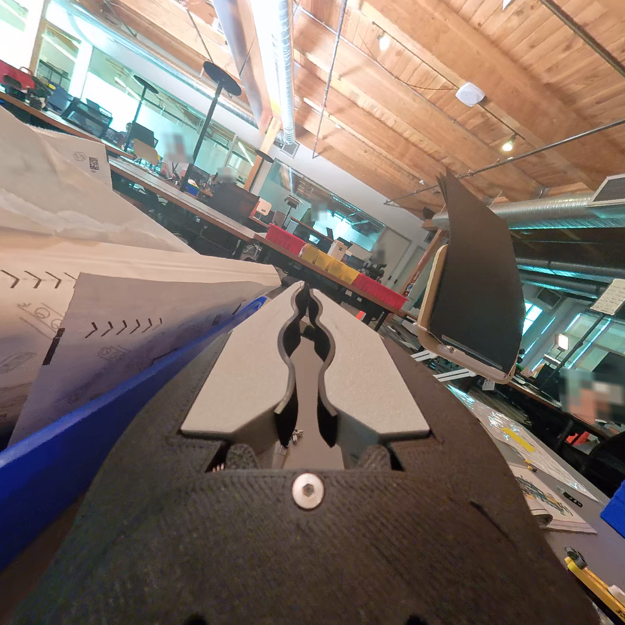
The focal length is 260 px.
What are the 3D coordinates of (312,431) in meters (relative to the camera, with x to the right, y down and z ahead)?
(0.001, 0.141, 0.310)

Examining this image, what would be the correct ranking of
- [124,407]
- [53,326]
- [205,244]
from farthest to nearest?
[205,244]
[124,407]
[53,326]

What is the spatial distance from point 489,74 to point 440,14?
0.750 m

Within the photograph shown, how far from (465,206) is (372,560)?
0.756 metres

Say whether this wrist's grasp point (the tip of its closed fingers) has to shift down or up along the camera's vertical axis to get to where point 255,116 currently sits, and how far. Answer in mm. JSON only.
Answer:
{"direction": "up", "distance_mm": 3646}

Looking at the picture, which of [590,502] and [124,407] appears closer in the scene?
[124,407]

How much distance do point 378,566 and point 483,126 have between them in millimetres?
5146

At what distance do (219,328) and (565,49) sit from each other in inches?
156.20

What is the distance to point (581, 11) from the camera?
206.5 centimetres

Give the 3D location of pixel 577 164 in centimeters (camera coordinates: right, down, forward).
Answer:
(304.8, -170.3, 301.8)

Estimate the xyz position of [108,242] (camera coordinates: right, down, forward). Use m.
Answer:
(-0.106, -0.036, 0.136)

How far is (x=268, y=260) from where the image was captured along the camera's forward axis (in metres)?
1.880

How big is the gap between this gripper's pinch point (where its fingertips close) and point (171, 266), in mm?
88

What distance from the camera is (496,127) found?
11.803 ft

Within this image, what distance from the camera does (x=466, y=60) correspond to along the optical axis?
266.2cm

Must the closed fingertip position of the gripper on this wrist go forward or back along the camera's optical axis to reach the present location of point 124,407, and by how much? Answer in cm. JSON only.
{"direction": "back", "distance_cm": 3.5}

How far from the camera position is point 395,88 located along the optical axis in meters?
3.729

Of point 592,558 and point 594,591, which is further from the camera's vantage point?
point 592,558

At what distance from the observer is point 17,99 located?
147.7 centimetres

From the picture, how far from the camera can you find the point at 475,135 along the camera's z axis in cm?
392.8

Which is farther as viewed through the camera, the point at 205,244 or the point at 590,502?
the point at 205,244

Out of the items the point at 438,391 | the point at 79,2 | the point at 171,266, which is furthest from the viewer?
the point at 79,2

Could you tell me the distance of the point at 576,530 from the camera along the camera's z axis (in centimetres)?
41.2

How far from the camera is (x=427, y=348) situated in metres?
0.520

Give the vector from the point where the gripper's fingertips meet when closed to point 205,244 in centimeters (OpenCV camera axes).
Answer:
(-71.3, -43.9, 159.1)

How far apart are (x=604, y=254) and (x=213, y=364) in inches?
265.58

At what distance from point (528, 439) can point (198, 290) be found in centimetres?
102.4
